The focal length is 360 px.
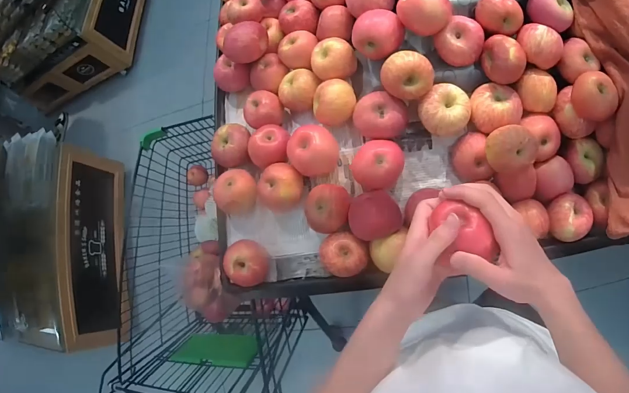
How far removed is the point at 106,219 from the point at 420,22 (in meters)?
1.68

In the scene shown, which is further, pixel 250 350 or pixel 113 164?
pixel 113 164

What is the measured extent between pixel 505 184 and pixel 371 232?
0.23m

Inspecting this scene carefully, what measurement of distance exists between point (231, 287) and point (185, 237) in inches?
24.78

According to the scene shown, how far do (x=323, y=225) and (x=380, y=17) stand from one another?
0.33 m

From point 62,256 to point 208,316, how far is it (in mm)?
835

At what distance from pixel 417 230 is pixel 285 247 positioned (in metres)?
0.29

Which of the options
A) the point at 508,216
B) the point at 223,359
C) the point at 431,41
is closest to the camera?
the point at 508,216

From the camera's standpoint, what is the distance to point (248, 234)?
0.62m

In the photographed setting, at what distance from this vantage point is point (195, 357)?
88.1 centimetres

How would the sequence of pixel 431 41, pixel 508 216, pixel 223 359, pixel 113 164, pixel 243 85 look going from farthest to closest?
pixel 113 164 → pixel 223 359 → pixel 243 85 → pixel 431 41 → pixel 508 216

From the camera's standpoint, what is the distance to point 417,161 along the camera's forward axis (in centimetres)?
55.8

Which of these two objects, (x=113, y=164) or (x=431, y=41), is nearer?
(x=431, y=41)

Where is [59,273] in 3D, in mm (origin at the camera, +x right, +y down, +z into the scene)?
(-1123, 317, 1246)

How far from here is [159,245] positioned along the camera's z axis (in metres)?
1.03

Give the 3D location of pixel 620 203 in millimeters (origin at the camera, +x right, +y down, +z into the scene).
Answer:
(463, 6, 398)

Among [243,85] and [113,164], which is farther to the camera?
[113,164]

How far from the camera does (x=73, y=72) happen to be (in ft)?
5.58

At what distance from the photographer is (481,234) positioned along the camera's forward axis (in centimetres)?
33.2

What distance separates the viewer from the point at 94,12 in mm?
1526

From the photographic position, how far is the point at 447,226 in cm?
32.7

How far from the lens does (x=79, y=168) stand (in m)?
1.45

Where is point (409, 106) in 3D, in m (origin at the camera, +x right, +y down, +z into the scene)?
(0.155, -0.150, 0.566)
